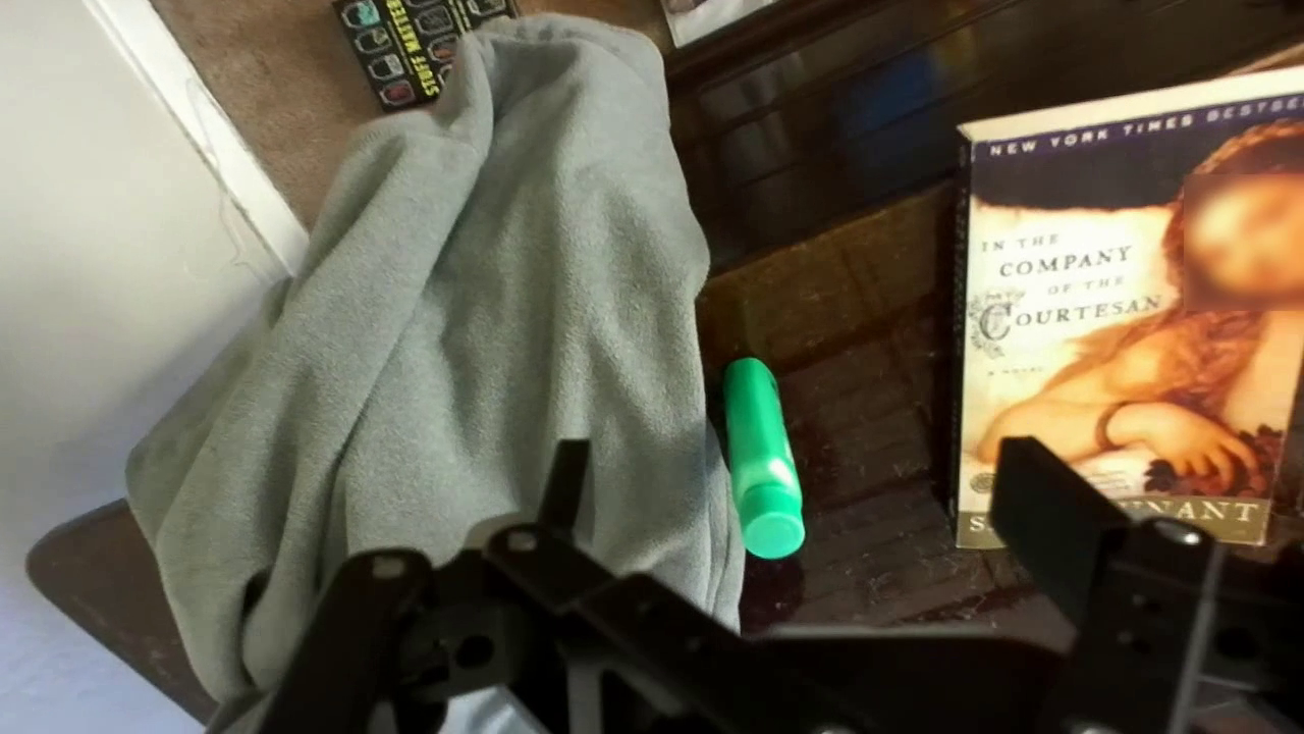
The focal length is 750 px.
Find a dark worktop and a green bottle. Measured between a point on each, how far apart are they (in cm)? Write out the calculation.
Dark worktop: pixel (871, 418), depth ≈ 35.5 cm
Green bottle: pixel (759, 439), depth ≈ 28.6 cm
Offset in the image plane ≈ 6.3 cm
Depth offset = 35.5 - 28.6 = 6.9 cm
Distance = √(offset in the image plane² + depth offset²) = √(6.3² + 6.9²) = 9.3 cm
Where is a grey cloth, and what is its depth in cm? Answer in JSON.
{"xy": [490, 326], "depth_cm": 31.9}
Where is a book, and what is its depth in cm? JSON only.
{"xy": [1099, 387], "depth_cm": 31.3}
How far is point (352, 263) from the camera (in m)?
0.305
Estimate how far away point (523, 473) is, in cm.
31.5
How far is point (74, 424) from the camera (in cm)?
71.4
